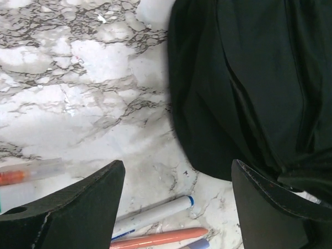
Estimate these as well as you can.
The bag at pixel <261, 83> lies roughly 9 in from the fingertips.
